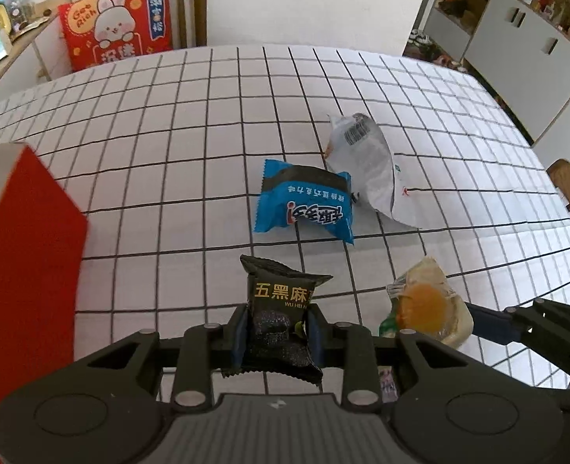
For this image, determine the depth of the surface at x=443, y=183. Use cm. 28.3
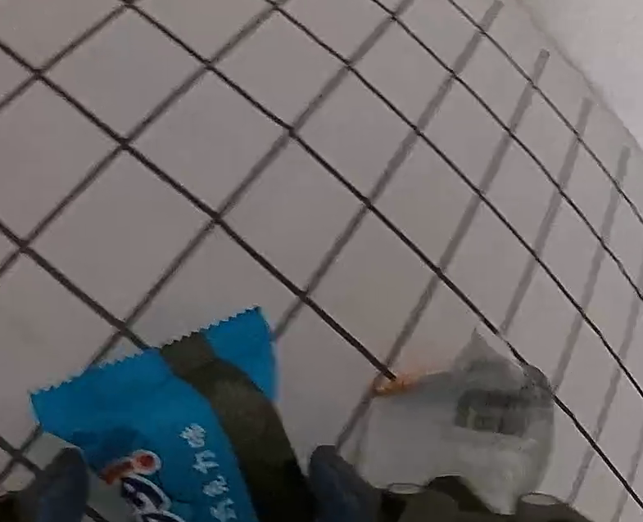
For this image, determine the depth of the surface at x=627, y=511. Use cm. 25.4
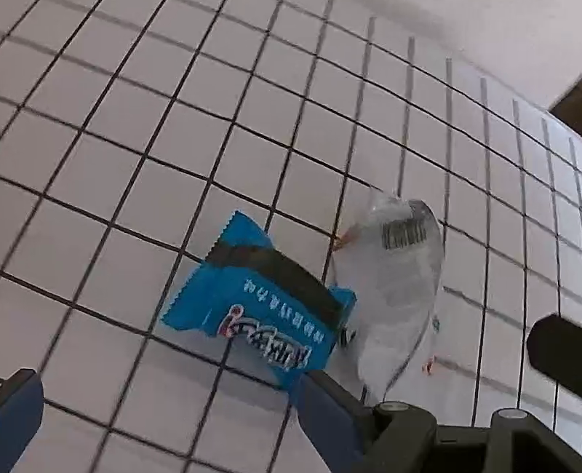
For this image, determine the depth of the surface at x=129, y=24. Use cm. 32.3
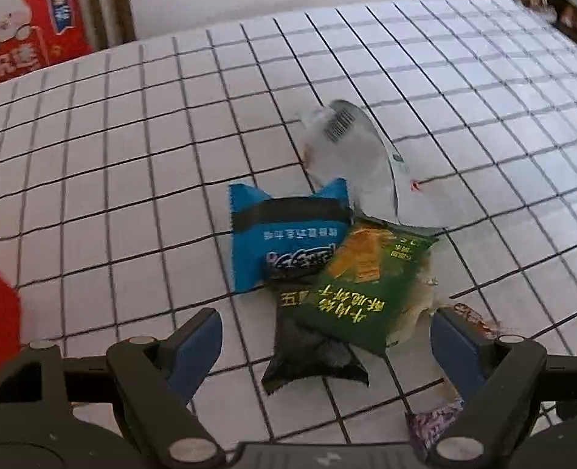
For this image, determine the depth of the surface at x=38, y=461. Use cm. 5.3
